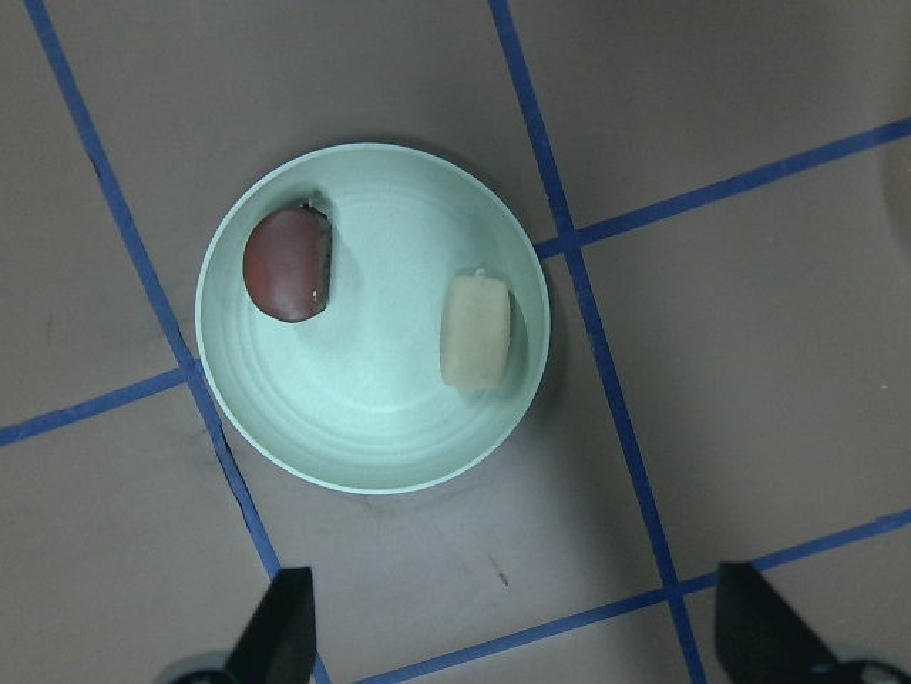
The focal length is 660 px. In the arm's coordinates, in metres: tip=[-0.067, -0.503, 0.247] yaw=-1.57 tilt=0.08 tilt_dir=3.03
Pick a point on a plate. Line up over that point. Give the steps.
Plate: pixel (336, 395)
Going straight down, the gripper lands at: (485, 377)
Error right in the image ≈ -0.089 m
Error up in the image ≈ -0.019 m
Image right, in the arm's axes = (cos(yaw), sin(yaw)) = (cos(-1.57), sin(-1.57)) = (0.001, -1.000)
Image up, in the arm's axes = (-sin(yaw), cos(yaw)) = (1.000, 0.001)
Move = error right × image right + error up × image up = -0.089 × (0.001, -1.000) + (-0.019) × (1.000, 0.001) = (-0.019, 0.089) m
New position = tip + move = (-0.067, -0.503) + (-0.019, 0.089) = (-0.086, -0.414) m
Distance to move = √((-0.019)² + 0.089²) = 0.091 m
Already lined up (within 0.02 m)? 0.091 ≥ 0.02, so no
